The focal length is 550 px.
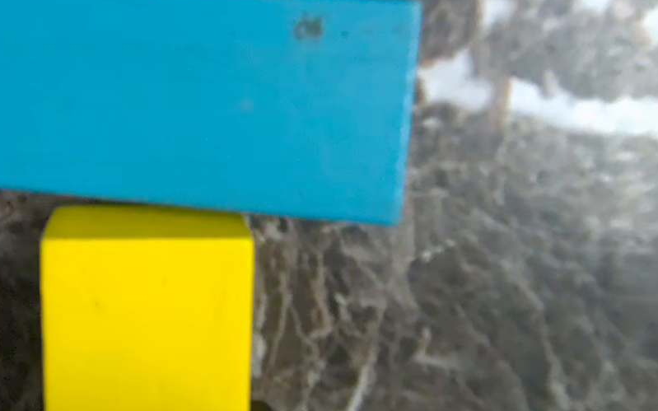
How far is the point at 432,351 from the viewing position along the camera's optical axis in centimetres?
10.6

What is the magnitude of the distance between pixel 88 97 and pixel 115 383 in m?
0.038

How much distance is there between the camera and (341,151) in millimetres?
81

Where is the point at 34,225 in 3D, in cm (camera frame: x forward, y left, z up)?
(8.9, 5.1, -0.4)

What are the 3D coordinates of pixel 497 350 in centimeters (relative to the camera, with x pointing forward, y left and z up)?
(10.8, -2.4, -2.1)

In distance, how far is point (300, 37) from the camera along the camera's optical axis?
0.076 meters

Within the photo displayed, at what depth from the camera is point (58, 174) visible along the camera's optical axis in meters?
0.074

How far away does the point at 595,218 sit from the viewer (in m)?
0.105

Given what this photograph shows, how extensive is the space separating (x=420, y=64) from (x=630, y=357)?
0.177 ft

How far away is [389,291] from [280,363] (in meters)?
0.022

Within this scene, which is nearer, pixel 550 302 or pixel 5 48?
pixel 5 48

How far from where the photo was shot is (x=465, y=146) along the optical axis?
99mm

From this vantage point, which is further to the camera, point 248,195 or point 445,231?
point 445,231

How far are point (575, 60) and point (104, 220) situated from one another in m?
0.074

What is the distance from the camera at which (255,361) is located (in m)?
0.102

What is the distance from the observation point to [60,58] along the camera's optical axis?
0.229 ft

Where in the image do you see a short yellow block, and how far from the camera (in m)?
(146,320), 0.076 m

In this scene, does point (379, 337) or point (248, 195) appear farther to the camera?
point (379, 337)

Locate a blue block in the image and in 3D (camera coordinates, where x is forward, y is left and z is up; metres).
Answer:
[109, 98], at (0.073, 0.030, 0.014)
